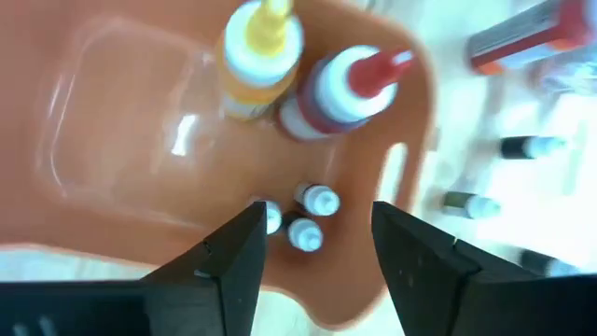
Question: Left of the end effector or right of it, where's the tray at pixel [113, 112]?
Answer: Going by the photo, left.

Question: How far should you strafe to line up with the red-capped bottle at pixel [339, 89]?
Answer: 0.6 cm to the right, approximately.

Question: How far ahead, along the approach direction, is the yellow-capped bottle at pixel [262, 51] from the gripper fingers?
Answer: Around 1.6 cm to go.

